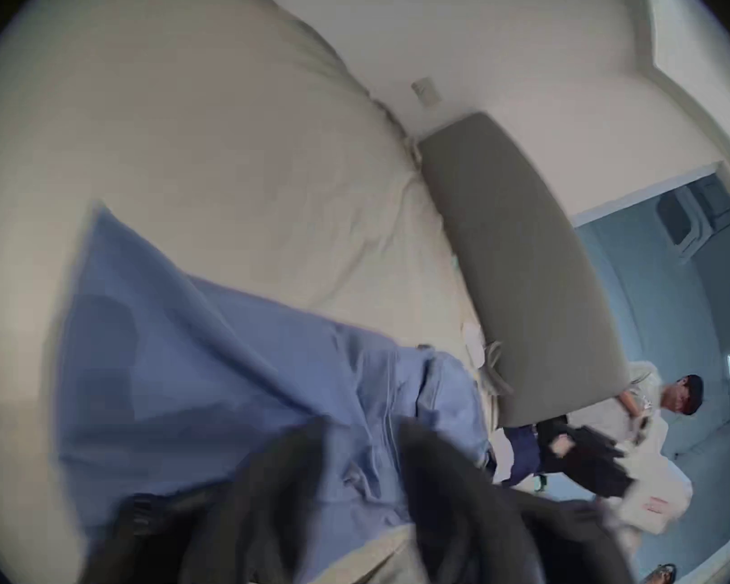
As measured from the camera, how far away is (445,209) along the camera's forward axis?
1089 millimetres

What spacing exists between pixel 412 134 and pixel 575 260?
1.11 meters

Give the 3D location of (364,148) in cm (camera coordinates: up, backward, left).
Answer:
(30.6, -49.4, 0.1)

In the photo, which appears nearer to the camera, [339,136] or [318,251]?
[318,251]

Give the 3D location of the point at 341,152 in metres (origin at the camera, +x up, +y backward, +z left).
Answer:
(0.222, -0.370, 0.038)

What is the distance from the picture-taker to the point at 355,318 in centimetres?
24.7

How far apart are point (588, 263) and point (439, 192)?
728 mm

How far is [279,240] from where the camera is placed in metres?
0.19

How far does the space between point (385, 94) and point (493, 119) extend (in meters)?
0.66

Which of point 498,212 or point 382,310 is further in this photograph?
point 498,212

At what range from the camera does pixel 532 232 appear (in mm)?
825

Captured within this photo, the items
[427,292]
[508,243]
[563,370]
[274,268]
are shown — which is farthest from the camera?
[508,243]

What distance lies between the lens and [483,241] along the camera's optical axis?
93.7cm

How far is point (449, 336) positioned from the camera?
512 millimetres

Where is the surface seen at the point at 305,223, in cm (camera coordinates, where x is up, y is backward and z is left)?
(6.5, -23.0, 5.5)

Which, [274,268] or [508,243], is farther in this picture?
[508,243]

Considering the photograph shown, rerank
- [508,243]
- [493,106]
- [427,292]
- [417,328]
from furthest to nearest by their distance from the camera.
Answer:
[493,106]
[508,243]
[427,292]
[417,328]

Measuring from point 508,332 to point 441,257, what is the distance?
0.36m

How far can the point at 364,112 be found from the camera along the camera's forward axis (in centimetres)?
69.5

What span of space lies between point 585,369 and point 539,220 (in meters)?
0.57

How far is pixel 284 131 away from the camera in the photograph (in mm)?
255

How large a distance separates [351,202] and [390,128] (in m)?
0.93

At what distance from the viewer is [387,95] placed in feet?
3.54
